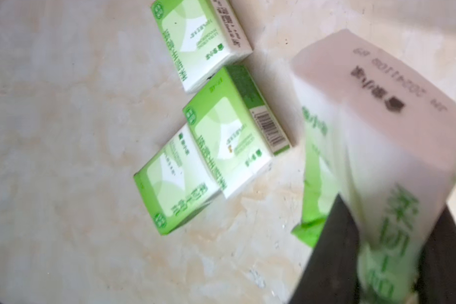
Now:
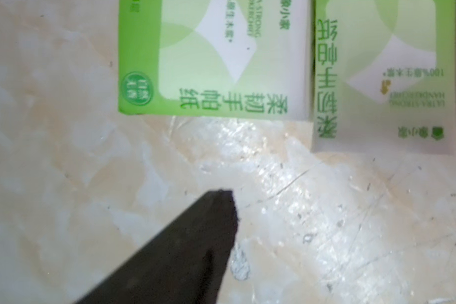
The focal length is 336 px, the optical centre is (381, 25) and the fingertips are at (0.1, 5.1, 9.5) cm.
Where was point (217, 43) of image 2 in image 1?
[171, 179]
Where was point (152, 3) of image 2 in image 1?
[146, 180]
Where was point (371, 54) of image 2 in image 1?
[218, 139]
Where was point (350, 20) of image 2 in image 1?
[205, 131]
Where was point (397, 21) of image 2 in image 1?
[219, 117]
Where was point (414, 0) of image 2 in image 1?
[219, 103]
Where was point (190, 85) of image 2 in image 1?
[172, 204]
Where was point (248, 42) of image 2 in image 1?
[179, 170]
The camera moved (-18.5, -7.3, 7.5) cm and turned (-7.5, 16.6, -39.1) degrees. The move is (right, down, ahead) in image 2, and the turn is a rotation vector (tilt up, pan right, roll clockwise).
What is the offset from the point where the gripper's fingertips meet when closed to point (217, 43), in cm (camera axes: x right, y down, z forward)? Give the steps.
Same point in image 1: (171, 179)
Lens distortion: small
Corrected for the turn = (171, 179) rotated by (7.5, -16.6, 39.1) degrees = (-43, -78)
Disparity in x = -43 − 217 = -260 px
Pixels from centre = -43 − 381 = -424 px
Depth = (focal length × move right − pixels from centre × move ahead) ÷ disparity = (336 × (-18.5) − (-424) × 7.5) ÷ (-260) = (-6216 − (-3180)) ÷ (-260) = -3036 ÷ (-260) = 11.7 cm
Right of the camera = (x − centre x) × depth ÷ focal length = (217 − 381) × 11.7 ÷ 336 = -5.7 cm
Down from the camera = (y − centre y) × depth ÷ focal length = (43 − 25) × 11.7 ÷ 336 = 0.6 cm
Offset = (right, down, depth) − fingertips = (-5.7, 0.6, 11.7) − (0.1, 5.1, 9.5) = (-5.8, -4.5, 2.2) cm
Between the fingers? no
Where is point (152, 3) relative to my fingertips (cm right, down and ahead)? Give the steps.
Same point in image 1: (146, 180)
Lens distortion: small
Corrected for the turn = (146, 180) rotated by (7.5, -16.6, 39.1) degrees = (-81, -100)
Disparity in x = -81 − 152 = -233 px
Pixels from centre = -81 − 381 = -462 px
Depth = (focal length × move right − pixels from centre × move ahead) ÷ disparity = (336 × (-18.5) − (-462) × 7.5) ÷ (-233) = (-6216 − (-3465)) ÷ (-233) = -2751 ÷ (-233) = 11.8 cm
Right of the camera = (x − centre x) × depth ÷ focal length = (152 − 381) × 11.8 ÷ 336 = -8.0 cm
Down from the camera = (y − centre y) × depth ÷ focal length = (3 − 25) × 11.8 ÷ 336 = -0.8 cm
Offset = (right, down, depth) − fingertips = (-8.0, -0.8, 11.8) − (0.1, 5.1, 9.5) = (-8.1, -5.9, 2.3) cm
Between the fingers? no
